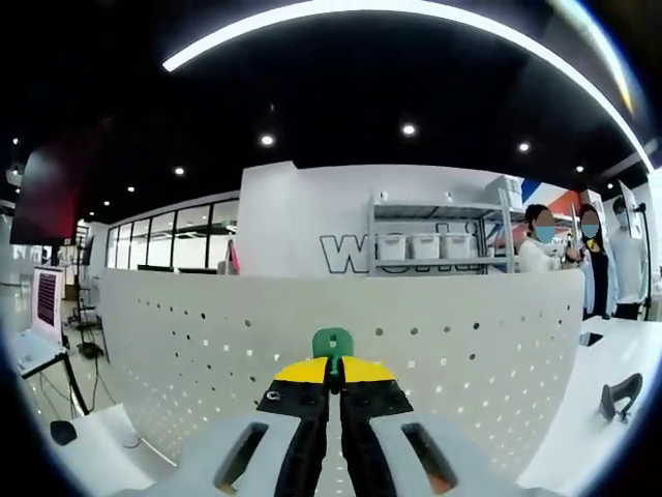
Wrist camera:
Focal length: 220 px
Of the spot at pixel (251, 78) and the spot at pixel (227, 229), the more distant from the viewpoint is the spot at pixel (227, 229).
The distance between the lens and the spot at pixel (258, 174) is 2.63 meters.
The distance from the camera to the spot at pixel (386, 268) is 2.53 meters.
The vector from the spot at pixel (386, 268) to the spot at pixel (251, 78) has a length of 2.68 meters.
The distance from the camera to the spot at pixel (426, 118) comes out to 2.12 meters.
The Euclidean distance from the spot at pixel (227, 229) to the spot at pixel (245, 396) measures 3.70 meters.
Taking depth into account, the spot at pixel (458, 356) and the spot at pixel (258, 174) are 2.97 meters apart.
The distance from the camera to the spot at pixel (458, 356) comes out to 0.14 meters.
